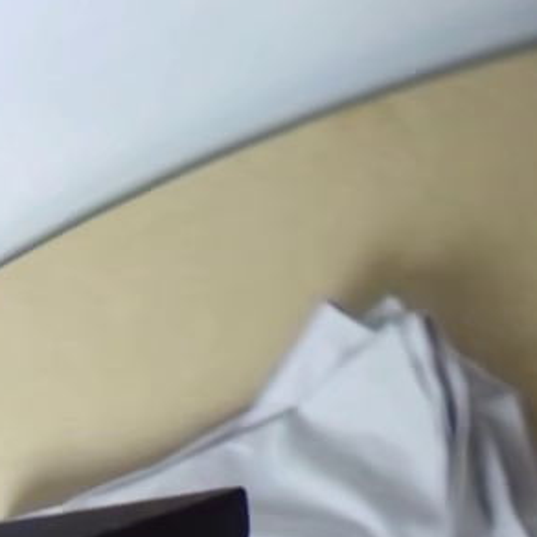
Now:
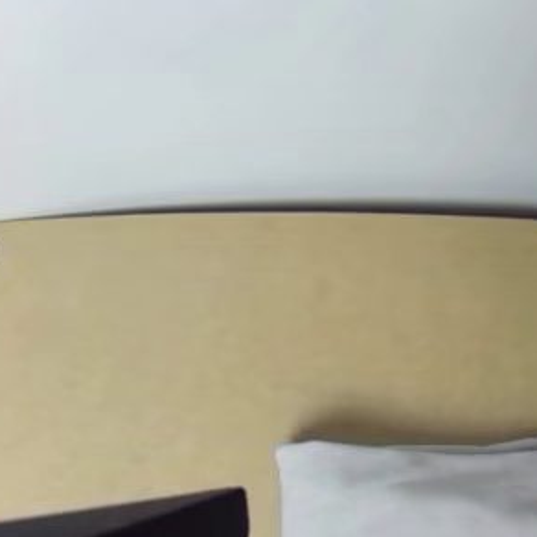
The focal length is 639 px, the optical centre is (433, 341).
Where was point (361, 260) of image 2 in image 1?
[21, 310]
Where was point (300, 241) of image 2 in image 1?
out of view
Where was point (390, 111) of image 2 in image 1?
out of view
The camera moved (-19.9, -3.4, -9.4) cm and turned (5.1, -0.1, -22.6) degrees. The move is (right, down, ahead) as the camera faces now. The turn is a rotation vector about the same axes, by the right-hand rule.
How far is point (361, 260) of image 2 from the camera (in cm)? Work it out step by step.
Same point in image 1: (21, 310)
Lens distortion: too large to triangulate
Depth ≈ 46.1 cm
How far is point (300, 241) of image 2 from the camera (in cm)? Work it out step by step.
Same point in image 1: out of view, so can't triangulate
Depth ≈ 46.1 cm
